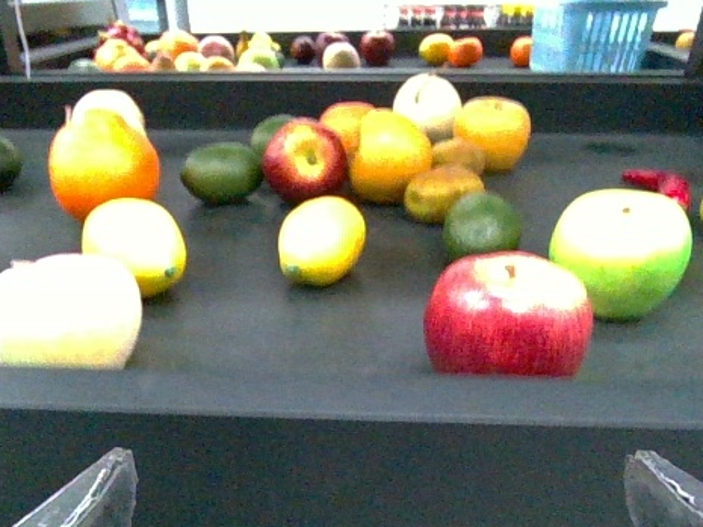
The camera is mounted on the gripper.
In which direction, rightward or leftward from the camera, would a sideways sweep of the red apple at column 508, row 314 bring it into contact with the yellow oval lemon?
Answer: Leftward.
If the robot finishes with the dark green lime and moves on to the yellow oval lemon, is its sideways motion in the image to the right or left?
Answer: Left.
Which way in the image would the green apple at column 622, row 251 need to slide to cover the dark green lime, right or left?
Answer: Left.
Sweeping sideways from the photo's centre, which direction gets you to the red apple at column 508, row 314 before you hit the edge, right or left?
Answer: Right.
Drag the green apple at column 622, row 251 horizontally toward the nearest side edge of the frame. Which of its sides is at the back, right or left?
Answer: Left.
